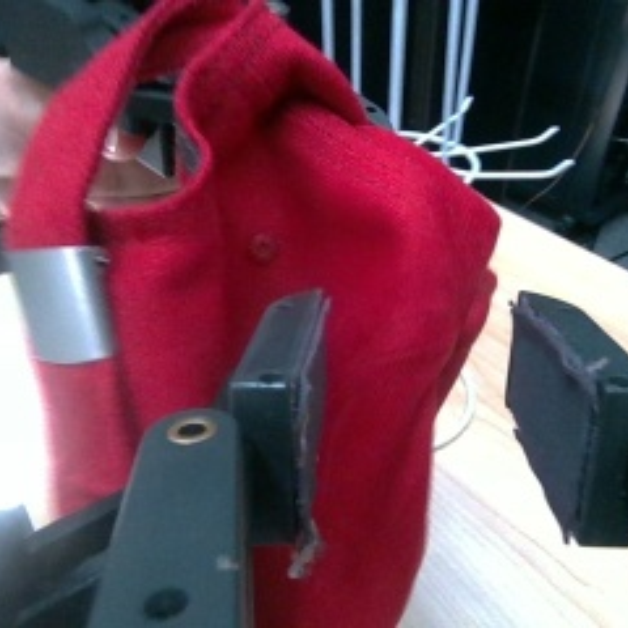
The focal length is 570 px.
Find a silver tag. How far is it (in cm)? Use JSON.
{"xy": [64, 304], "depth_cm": 12.2}
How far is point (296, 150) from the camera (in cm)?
14.3
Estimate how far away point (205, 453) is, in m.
0.065
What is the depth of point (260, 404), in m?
0.072
